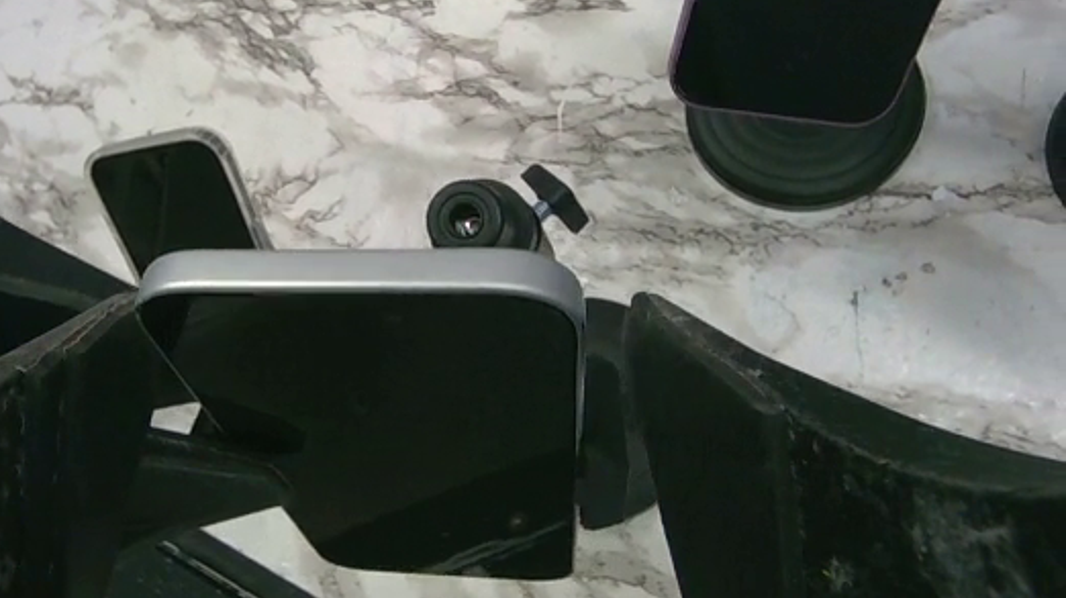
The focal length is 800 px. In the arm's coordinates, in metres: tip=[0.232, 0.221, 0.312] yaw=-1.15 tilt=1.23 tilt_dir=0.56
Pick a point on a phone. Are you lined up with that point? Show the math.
Phone: at (405, 380)
Where the gripper would land if lowered vertically: (387, 316)
Gap right in the picture ≈ 0.005 m
Gap up in the picture ≈ -0.012 m
Picture right, in the arm's axes = (cos(yaw), sin(yaw)) = (cos(-1.15), sin(-1.15)) = (0.408, -0.913)
Picture up, in the arm's axes = (-sin(yaw), cos(yaw)) = (0.913, 0.408)
Move = gap right × picture right + gap up × picture up = 0.005 × (0.408, -0.913) + (-0.012) × (0.913, 0.408) = (-0.009, -0.009) m
Target = tip + move = (0.232, 0.221) + (-0.009, -0.009) = (0.223, 0.212) m
Length of the move = √((-0.009)² + (-0.009)²) = 0.013 m
Lined up (within 0.02 m)? 0.013 < 0.02, so yes
